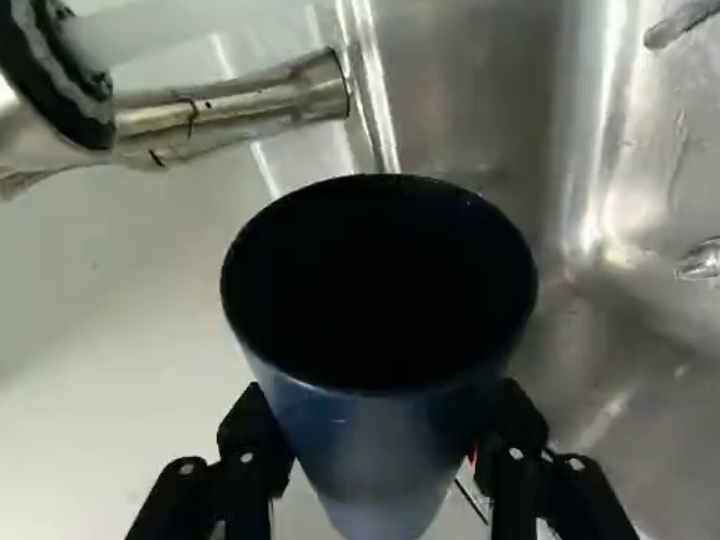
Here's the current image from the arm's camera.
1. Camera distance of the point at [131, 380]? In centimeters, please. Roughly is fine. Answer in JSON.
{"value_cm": 46}
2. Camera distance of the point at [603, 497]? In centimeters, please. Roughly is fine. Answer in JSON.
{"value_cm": 10}
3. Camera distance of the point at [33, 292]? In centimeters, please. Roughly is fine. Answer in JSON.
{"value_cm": 38}
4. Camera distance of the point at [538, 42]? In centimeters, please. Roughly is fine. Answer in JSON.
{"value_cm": 31}
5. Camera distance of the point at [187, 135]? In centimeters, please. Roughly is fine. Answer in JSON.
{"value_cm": 24}
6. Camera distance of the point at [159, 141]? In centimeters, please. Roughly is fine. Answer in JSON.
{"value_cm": 22}
